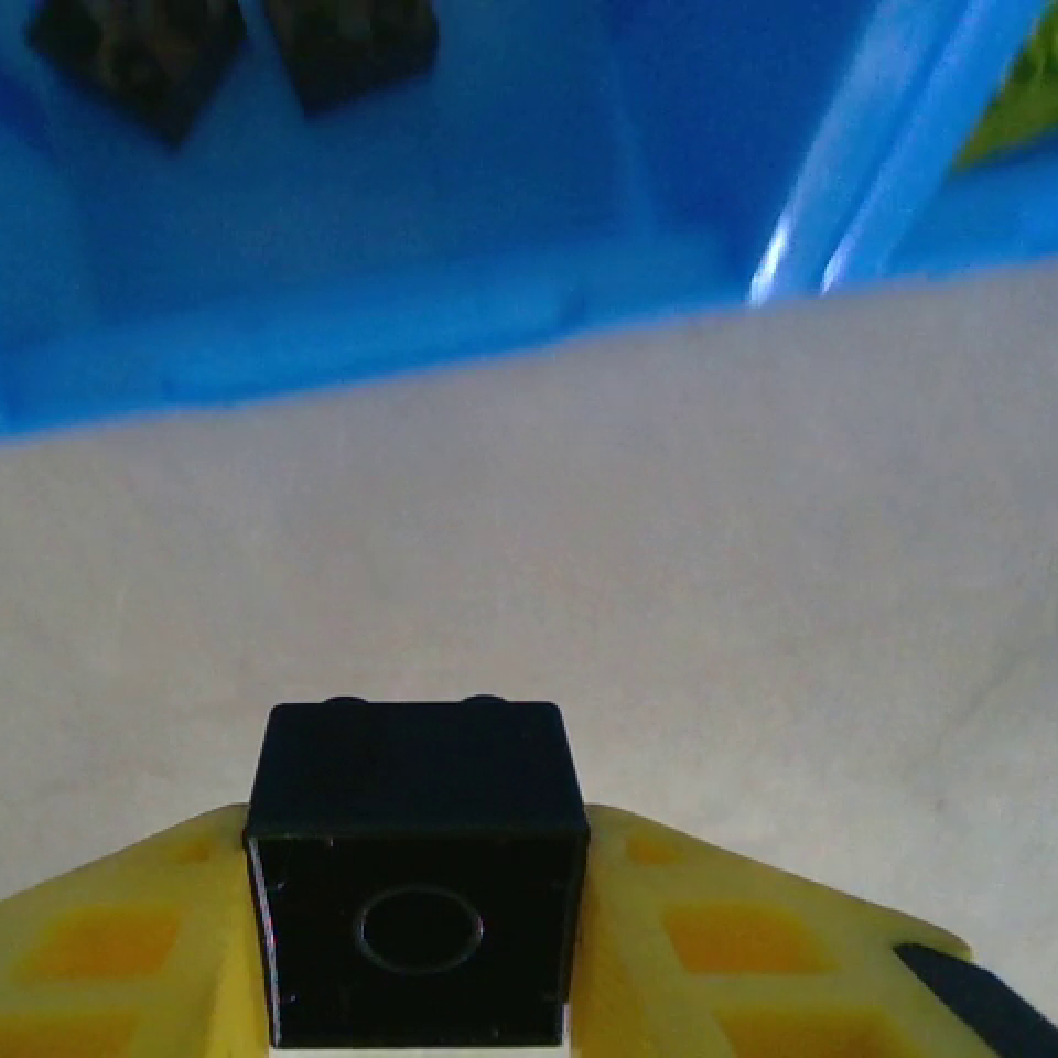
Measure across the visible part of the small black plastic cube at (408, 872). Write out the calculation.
True size ≈ 3.0 cm
Opposite edges: (252, 872), (583, 872)
Apparent size = 583 − 252 = 331 px
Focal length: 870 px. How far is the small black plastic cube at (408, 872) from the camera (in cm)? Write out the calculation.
Depth = focal length × true size ÷ apparent size = 870 × 3.0 ÷ 331 = 7.9 cm
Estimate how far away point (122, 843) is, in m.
0.219
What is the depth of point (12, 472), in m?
0.206
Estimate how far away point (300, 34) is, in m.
0.175
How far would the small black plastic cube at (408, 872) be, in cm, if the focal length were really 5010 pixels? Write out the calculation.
Depth = focal length × true size ÷ apparent size = 5010 × 3.0 ÷ 331 = 45.4 cm
